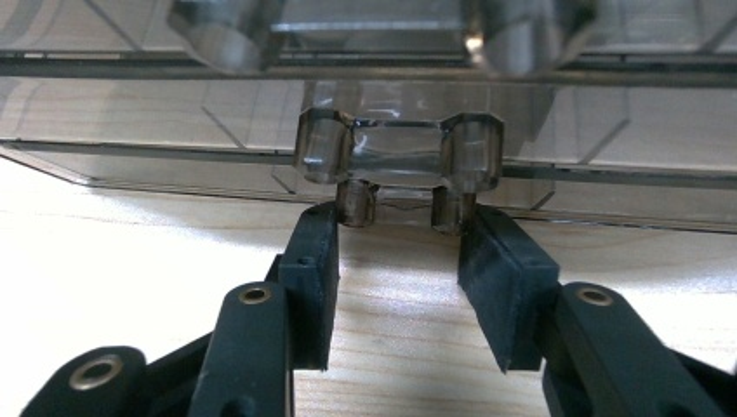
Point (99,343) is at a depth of 12.1 cm.
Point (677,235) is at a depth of 10.4 cm.
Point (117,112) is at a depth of 6.3 cm.
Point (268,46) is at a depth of 3.4 cm.
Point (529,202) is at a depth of 8.5 cm.
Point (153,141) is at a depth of 7.4 cm.
